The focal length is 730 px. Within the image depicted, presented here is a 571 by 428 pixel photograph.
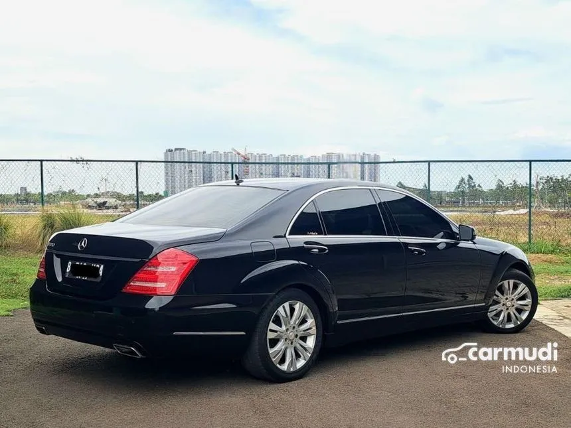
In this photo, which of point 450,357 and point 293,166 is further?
point 293,166

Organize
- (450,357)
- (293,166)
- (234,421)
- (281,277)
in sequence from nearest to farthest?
(234,421) → (281,277) → (450,357) → (293,166)

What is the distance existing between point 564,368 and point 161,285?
3518 millimetres

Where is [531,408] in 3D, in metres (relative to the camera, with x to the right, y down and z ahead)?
(1.71, 1.35, 5.06)

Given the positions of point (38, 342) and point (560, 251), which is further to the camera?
point (560, 251)

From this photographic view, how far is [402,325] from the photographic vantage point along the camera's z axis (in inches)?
260

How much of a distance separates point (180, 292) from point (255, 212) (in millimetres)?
1012

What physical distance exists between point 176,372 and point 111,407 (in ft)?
3.37

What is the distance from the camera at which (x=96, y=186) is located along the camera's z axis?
18.1 meters

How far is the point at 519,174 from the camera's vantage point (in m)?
17.7

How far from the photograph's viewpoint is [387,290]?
21.0 feet

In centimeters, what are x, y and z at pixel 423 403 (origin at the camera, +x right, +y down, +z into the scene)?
(97, 133, 512)

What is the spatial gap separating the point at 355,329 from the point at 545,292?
547cm

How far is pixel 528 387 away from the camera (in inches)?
221

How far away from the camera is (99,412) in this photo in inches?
192

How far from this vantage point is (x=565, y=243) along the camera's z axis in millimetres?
17344

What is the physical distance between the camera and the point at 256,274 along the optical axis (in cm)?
543

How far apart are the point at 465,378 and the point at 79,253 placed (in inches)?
125

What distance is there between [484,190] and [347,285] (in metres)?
12.8

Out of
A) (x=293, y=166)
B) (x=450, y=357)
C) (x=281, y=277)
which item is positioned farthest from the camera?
(x=293, y=166)

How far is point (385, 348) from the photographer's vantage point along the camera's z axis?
22.8ft

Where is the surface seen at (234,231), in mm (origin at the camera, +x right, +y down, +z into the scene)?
(-389, 130, 5508)
